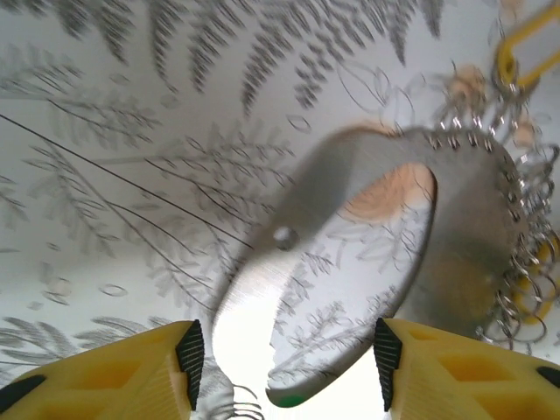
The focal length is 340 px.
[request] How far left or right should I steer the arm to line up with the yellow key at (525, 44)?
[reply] With respect to the gripper tips, the lateral displacement of the yellow key at (525, 44) is 10.6 centimeters to the right.
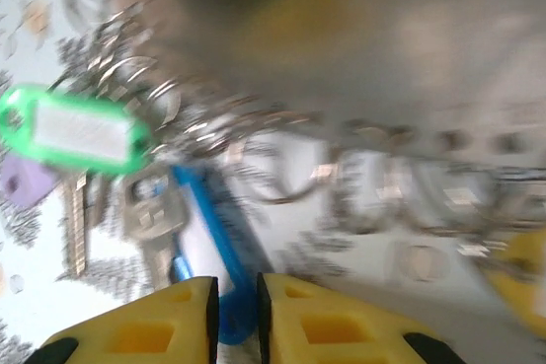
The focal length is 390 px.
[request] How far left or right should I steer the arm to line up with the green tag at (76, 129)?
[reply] With respect to the gripper tips, the lateral displacement of the green tag at (76, 129) is 4.7 centimeters to the left.
